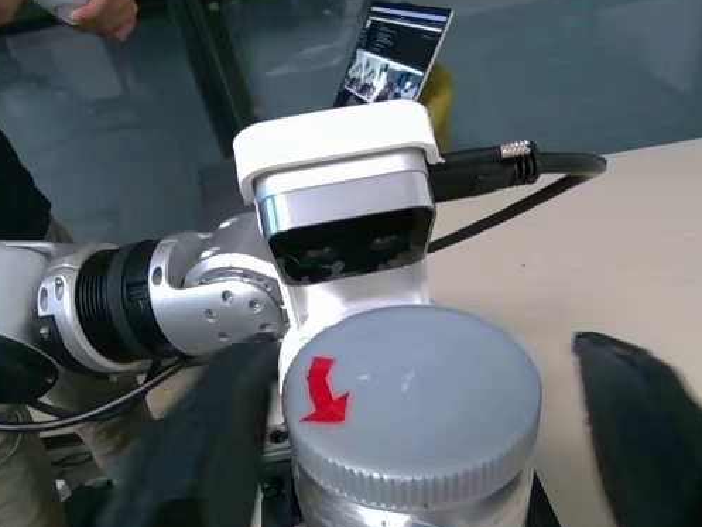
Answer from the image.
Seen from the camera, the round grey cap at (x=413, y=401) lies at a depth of 113 mm.
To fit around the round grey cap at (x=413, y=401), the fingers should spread 51 mm.
